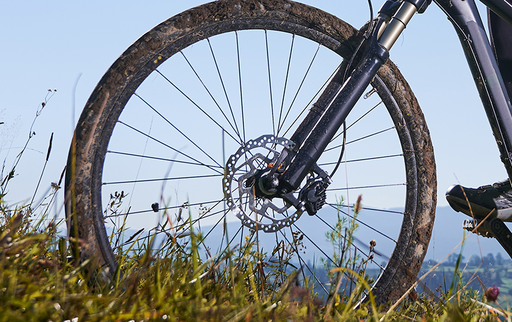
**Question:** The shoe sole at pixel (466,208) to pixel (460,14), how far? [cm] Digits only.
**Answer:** 43.6

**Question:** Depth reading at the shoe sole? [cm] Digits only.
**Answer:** 122.6

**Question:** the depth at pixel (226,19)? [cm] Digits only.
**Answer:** 95.2

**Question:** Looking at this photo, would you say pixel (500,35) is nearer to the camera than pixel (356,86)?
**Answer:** No.

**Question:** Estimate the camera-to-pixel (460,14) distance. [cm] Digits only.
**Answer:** 106.8

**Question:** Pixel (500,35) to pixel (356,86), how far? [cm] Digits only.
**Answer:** 53.3

